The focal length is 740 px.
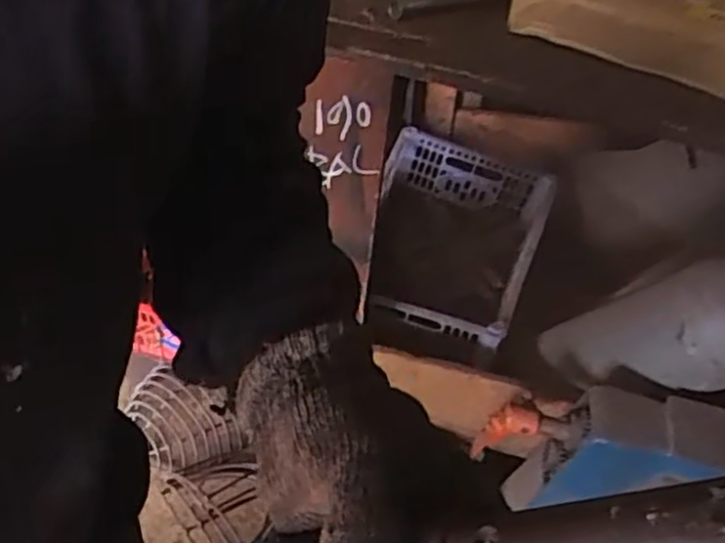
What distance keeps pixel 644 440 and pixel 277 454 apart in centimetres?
80.1

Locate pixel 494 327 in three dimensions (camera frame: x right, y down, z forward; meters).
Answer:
(0.205, 0.090, 1.203)

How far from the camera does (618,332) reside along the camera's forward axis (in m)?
1.054

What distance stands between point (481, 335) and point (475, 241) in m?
0.301

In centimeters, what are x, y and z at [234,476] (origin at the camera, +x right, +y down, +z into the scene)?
(-21.7, 34.7, 123.5)

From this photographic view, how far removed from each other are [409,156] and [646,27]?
70.4 cm

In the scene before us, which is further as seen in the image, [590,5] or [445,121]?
[445,121]

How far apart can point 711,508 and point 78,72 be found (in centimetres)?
19.6

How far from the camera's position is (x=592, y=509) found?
0.221m

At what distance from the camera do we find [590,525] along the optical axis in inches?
8.49

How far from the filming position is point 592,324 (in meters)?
1.103

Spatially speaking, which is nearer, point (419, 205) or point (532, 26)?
point (532, 26)

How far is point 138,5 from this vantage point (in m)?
0.195

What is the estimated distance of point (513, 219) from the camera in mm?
1490

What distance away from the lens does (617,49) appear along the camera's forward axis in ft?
2.913

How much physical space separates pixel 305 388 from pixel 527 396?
0.807 meters

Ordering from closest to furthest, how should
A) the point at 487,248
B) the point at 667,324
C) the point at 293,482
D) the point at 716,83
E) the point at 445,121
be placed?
the point at 293,482, the point at 716,83, the point at 667,324, the point at 487,248, the point at 445,121

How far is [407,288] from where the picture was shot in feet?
4.732

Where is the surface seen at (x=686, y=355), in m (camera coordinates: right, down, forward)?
(0.378, 0.100, 0.927)

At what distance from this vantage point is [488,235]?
147.1 centimetres

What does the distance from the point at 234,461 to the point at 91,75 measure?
1153 millimetres

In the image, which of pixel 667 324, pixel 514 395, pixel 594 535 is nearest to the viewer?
pixel 594 535

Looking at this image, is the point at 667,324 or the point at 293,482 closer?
the point at 293,482
